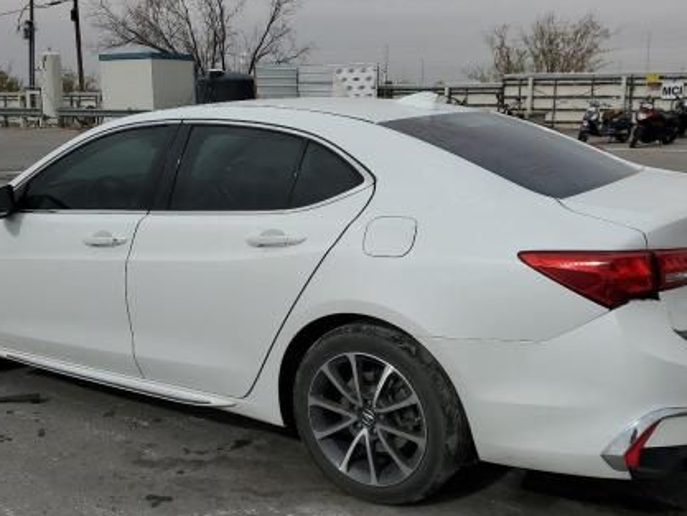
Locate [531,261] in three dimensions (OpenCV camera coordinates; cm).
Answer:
(64, 1, 305)

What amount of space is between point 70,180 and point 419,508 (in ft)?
7.73

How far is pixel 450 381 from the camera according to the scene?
10.6 ft

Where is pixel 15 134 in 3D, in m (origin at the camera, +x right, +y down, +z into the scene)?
(-13.00, -4.89, 35.44)

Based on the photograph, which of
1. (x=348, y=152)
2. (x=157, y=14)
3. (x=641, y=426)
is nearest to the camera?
(x=641, y=426)

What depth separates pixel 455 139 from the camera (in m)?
3.71

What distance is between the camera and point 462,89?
1278 inches

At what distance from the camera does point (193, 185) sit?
3.97 m

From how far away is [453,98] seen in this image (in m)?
32.6

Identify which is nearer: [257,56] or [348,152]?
[348,152]

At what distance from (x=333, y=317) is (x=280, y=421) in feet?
1.89

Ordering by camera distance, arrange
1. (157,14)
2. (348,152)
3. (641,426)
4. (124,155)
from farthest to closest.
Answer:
(157,14)
(124,155)
(348,152)
(641,426)

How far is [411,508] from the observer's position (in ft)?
11.5

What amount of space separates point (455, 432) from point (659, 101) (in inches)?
1028

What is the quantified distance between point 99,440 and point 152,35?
5713cm

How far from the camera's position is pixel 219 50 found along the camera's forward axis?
5757 cm

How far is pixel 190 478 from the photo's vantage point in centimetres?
380

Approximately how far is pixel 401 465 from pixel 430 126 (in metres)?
1.43

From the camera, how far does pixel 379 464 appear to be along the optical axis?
3.53m

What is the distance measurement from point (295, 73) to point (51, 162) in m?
29.6

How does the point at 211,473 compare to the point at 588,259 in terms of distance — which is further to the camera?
the point at 211,473

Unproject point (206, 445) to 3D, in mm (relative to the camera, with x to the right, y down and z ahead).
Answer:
(-646, 887, 4159)

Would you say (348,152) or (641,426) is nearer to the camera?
(641,426)
